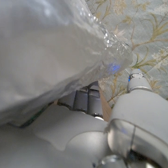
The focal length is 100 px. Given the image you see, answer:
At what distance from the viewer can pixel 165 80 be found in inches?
16.99

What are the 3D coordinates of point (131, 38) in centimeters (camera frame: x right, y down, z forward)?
(23.8, -21.0, 51.5)

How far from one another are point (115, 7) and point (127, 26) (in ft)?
0.437

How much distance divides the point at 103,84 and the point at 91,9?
449 millimetres

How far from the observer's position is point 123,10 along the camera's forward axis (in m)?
0.544

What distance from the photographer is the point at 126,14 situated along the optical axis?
1.760ft

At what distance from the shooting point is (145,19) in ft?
1.596

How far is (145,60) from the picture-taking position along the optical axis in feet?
1.565

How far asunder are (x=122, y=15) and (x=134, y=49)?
182 mm

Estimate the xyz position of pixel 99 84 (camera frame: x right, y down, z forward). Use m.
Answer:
(0.093, 0.002, 0.601)

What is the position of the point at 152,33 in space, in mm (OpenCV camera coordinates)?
(317, -215, 468)

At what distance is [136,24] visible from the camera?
0.507m

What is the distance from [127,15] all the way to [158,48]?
0.223 m

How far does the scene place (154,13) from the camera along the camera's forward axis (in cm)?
46.9

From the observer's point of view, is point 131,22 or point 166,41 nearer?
point 166,41

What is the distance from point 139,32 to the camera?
497 mm

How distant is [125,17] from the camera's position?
536mm

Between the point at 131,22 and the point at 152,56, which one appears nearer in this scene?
the point at 152,56

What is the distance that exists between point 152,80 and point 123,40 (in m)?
0.232

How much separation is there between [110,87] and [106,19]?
36.1 cm
